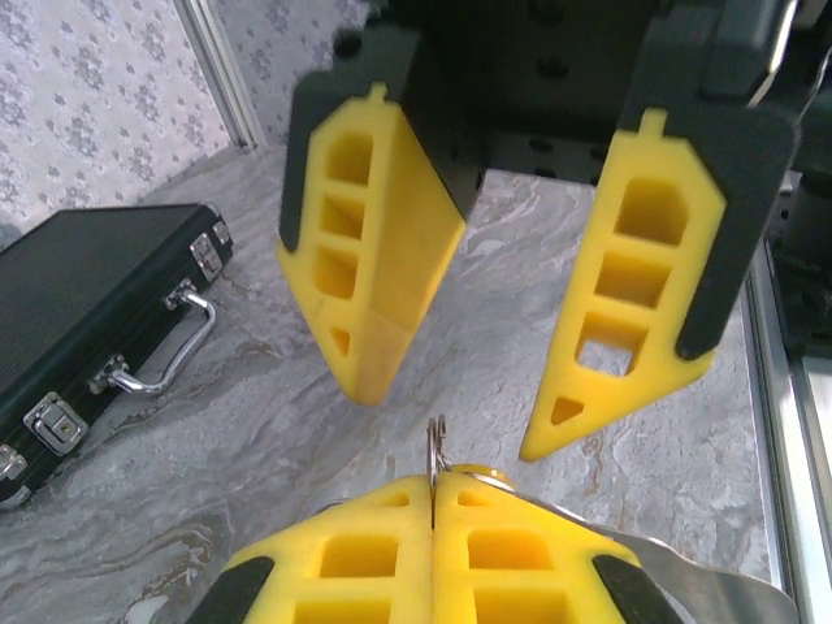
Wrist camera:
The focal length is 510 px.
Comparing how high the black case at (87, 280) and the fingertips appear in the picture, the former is higher.
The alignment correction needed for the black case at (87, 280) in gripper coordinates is 28.0 cm to the left and 8.3 cm down.
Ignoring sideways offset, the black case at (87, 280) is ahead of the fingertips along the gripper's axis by 31.5 cm.
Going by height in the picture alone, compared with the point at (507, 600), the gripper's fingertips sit higher.
